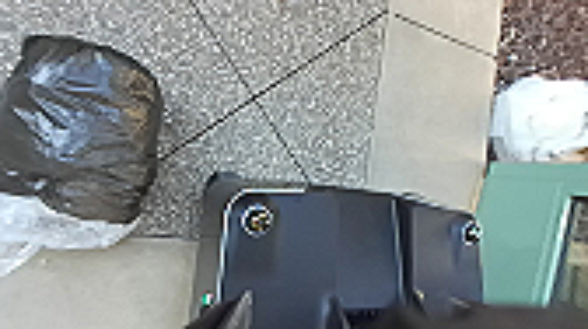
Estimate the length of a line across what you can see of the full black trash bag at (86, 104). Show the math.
Actual size ≈ 31.8 cm
Endpoints: (57, 212), (103, 46)
Size in the image = √((103 − 57)² + (212 − 46)²) = 172 px
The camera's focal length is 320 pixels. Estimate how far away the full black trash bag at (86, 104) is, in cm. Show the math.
Distance = focal length × actual size ÷ size in the image = 320 × 31.8 ÷ 172 = 59.2 cm
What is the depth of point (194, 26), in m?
0.819
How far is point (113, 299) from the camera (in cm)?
74.1
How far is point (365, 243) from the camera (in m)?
0.734
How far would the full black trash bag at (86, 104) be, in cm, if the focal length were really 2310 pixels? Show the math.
Distance = focal length × actual size ÷ size in the image = 2310 × 31.8 ÷ 172 = 427.1 cm
